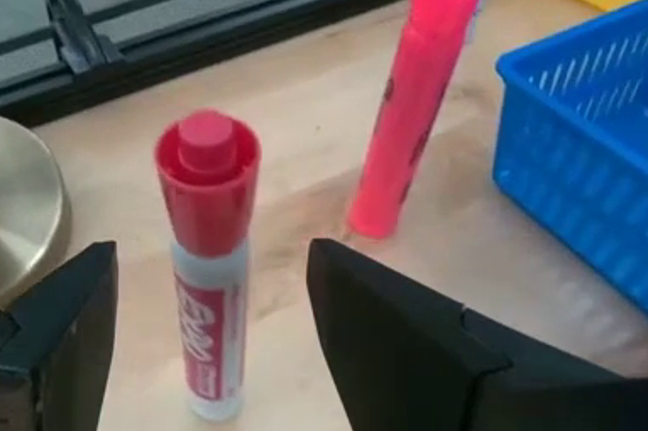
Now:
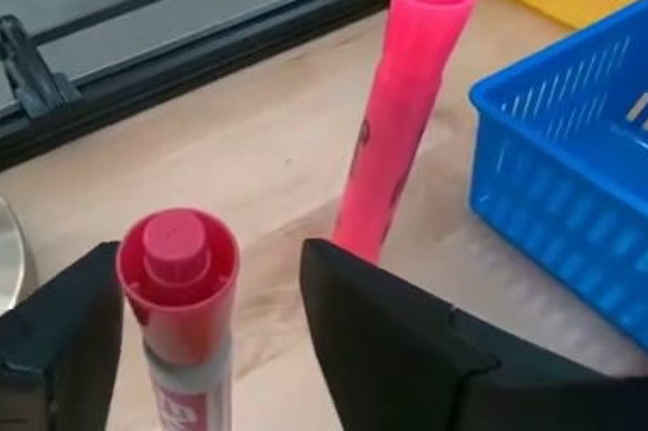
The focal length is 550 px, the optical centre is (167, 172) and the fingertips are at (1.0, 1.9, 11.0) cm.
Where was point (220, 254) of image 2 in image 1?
[244, 147]
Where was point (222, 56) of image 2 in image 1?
[259, 29]
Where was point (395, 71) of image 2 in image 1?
[419, 28]
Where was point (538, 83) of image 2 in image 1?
[568, 60]
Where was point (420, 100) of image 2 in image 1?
[443, 55]
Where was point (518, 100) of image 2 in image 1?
[546, 75]
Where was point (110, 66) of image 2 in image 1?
[152, 31]
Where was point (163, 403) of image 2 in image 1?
[184, 303]
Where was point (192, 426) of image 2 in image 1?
[209, 330]
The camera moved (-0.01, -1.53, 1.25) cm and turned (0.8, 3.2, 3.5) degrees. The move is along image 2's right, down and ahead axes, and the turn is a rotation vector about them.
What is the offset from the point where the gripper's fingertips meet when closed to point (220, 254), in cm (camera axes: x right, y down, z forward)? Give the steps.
In image 1: (244, 147)
Lens distortion: small
Without the rotation = (244, 147) rotated by (-0.8, -3.2, -3.5) degrees = (211, 151)
Disparity in y = 151 - 254 = -103 px
Pixels from centre = 151 - 172 = -21 px
Depth = (focal length * move down - pixels from centre * move ahead) / disparity = (550 * (-1.53) - (-21) * 1.25) / (-103) = (-841.5 - (-26.25)) / (-103) = -815.25 / (-103) = 7.9 cm
Right of the camera = (x - centre x) * depth / focal length = (220 - 167) * 7.9 / 550 = 0.8 cm
Down from the camera = (y - centre y) * depth / focal length = (254 - 172) * 7.9 / 550 = 1.2 cm
From the fingertips = (right, down, depth) - fingertips = (0.8, 1.2, 7.9) - (1.0, 1.9, 11.0) = (-0.2, -0.7, -3.1) cm
Between the fingers? maybe
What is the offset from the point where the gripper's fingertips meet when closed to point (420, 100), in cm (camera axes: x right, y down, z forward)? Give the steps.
In image 1: (443, 55)
Lens distortion: small
Without the rotation = (443, 55) rotated by (-0.8, -3.2, -3.5) degrees = (398, 51)
Disparity in y = 51 - 100 = -49 px
Pixels from centre = 51 - 172 = -121 px
Depth = (focal length * move down - pixels from centre * move ahead) / disparity = (550 * (-1.53) - (-121) * 1.25) / (-49) = (-841.5 - (-151.25)) / (-49) = -690.25 / (-49) = 14.1 cm
Right of the camera = (x - centre x) * depth / focal length = (420 - 167) * 14.1 / 550 = 6.5 cm
Down from the camera = (y - centre y) * depth / focal length = (100 - 172) * 14.1 / 550 = -1.8 cm
From the fingertips = (right, down, depth) - fingertips = (6.5, -1.8, 14.1) - (1.0, 1.9, 11.0) = (5.5, -3.7, 3.1) cm
Between the fingers? no
